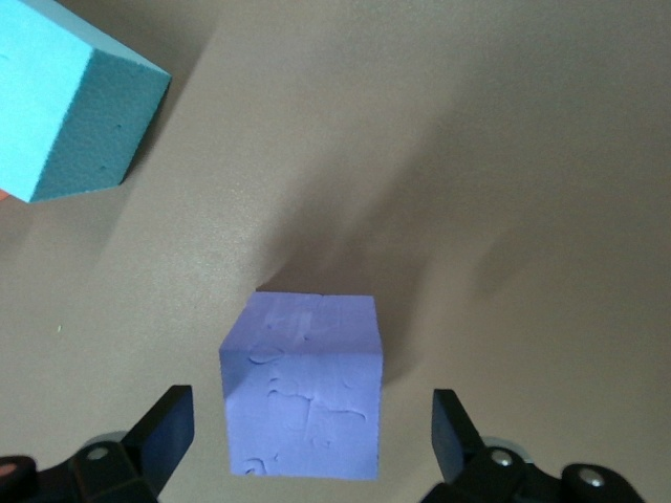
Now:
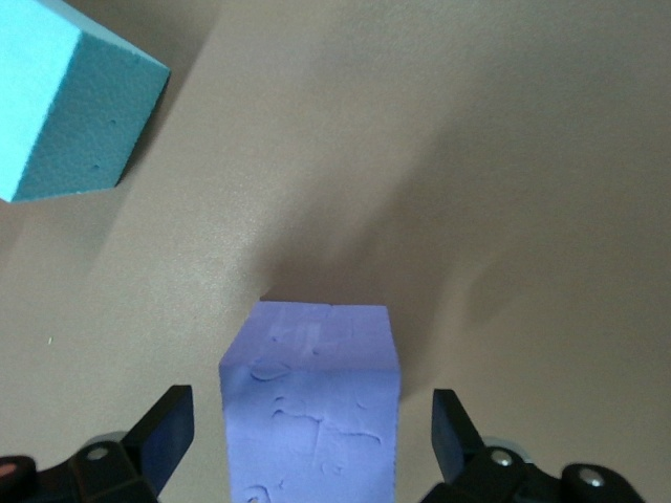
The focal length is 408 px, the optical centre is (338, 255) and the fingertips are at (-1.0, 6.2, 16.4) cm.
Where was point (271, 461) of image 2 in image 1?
[266, 436]
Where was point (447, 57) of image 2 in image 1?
[429, 65]
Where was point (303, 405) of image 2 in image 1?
[295, 385]
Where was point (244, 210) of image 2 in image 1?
[241, 206]
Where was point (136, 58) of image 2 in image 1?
[141, 67]
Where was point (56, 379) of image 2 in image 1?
[65, 365]
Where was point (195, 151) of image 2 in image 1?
[195, 152]
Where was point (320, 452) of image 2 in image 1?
[311, 427]
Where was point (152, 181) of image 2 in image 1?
[154, 180]
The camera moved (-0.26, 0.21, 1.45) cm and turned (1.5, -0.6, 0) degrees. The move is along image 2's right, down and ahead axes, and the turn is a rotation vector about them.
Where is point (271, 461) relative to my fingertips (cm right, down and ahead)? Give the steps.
In image 1: (266, 436)
Lens distortion: small, but there's too little parallax to triangulate reliably
Estimated depth ≈ 14.8 cm
Right of the camera = (x - centre x) · depth / focal length = (271 - 338) · 14.8 / 408 = -2.4 cm
Down from the camera = (y - centre y) · depth / focal length = (461 - 255) · 14.8 / 408 = 7.5 cm
Offset = (right, down, depth) - fingertips = (-2.4, 7.5, 14.8) - (-1.0, 6.2, 16.4) = (-1.4, 1.3, -1.6) cm
Between the fingers? maybe
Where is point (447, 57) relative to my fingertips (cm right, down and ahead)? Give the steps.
In image 1: (429, 65)
Lens distortion: small
With the camera's turn undone = (429, 65) rotated by (-1.5, 0.6, 0) degrees = (432, 77)
Disparity in y = 77 - 57 = 20 px
Pixels from centre = 77 - 255 = -178 px
Depth = (focal length · move down - pixels from centre · move ahead) / disparity = (408 · 0.21 - (-178) · 1.45) / 20 = (85.68 - (-258.1)) / 20 = 343.78 / 20 = 17.2 cm
Right of the camera ≈ 4.6 cm
Down from the camera ≈ -8.5 cm
Offset = (right, down, depth) - fingertips = (4.6, -8.5, 17.2) - (-1.0, 6.2, 16.4) = (5.6, -14.7, 0.8) cm
Between the fingers? no
